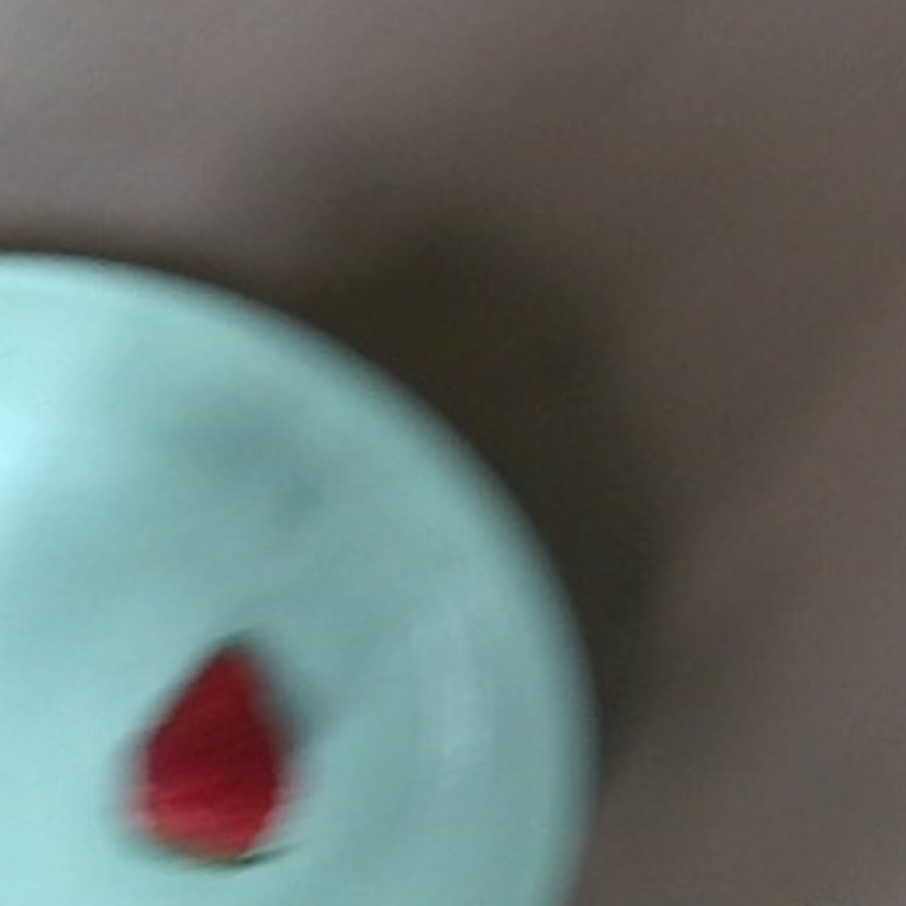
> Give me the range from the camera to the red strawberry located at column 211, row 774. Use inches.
9
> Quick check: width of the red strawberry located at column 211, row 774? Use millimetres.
26
